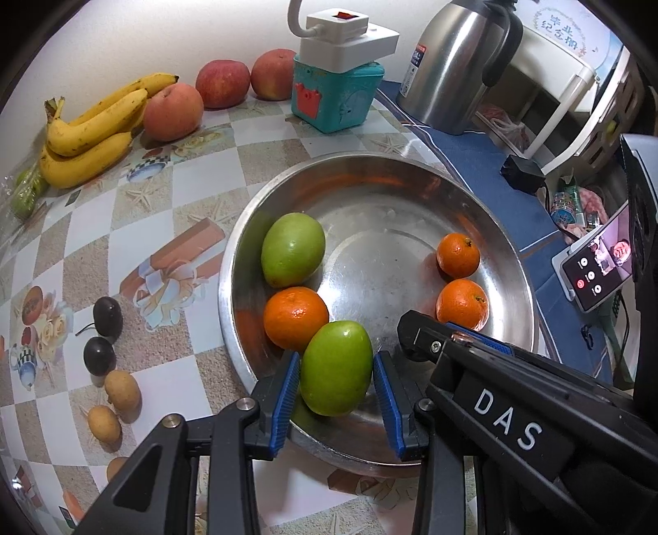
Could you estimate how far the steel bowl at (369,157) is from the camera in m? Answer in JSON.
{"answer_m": 0.188}

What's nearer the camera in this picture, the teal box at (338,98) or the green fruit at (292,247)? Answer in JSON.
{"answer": "green fruit"}

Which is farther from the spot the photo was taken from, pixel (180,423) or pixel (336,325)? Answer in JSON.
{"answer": "pixel (336,325)"}

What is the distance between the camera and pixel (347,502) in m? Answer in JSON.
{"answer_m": 0.118}

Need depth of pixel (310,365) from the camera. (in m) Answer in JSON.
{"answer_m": 0.115}

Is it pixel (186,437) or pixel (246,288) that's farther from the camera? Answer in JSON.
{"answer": "pixel (246,288)"}

